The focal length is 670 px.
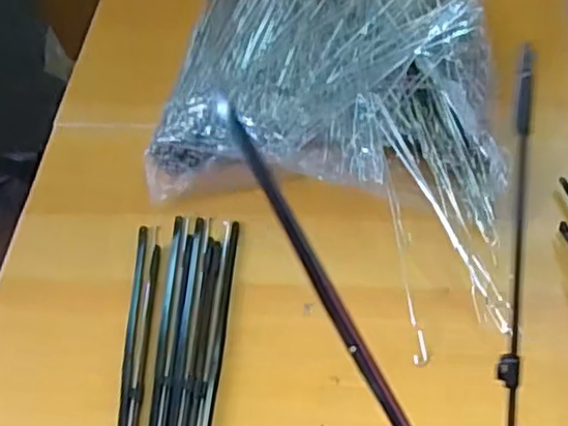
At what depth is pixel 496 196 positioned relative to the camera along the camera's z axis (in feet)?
1.261

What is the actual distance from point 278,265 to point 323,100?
0.334 feet

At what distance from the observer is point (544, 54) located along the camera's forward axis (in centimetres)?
44.9

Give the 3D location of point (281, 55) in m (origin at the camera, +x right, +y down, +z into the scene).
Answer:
(0.001, -0.096, 0.422)

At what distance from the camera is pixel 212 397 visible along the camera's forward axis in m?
0.355

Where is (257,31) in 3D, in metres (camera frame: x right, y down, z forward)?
(-0.015, -0.113, 0.433)

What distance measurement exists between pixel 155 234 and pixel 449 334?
0.610ft

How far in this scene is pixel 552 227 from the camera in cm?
38.3

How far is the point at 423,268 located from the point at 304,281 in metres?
0.069

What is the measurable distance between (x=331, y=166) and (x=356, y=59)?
0.079 m

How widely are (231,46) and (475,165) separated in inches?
6.58

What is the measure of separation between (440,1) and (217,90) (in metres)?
0.156

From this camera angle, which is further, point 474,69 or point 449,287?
point 474,69

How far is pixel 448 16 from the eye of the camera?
1.427 feet

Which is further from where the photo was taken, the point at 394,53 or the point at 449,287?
the point at 394,53

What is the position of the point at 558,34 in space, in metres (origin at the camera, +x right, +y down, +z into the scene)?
(0.191, -0.123, 0.454)

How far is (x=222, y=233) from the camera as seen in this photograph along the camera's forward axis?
1.358ft

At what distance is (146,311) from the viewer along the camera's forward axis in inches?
15.30

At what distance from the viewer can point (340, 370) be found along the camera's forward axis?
355mm

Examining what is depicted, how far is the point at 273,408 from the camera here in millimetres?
348
